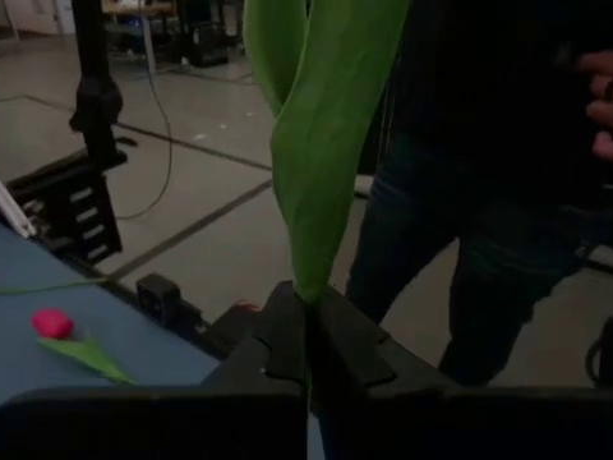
Q: Could you estimate how far the point at (242,99) is from the camera, in meters? Just the number.
A: 3.90
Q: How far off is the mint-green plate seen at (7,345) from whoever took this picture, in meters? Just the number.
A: not in the image
Q: Locate a person and estimate the distance from the camera (meters).
A: (478,256), 0.74 metres
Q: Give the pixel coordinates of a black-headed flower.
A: black-headed flower not visible
Q: Can you see the leaf? (Y/N)
A: Y
Q: From where this photo was taken, how far away is the point at (138,217), in meters? Just the number.
A: 2.09
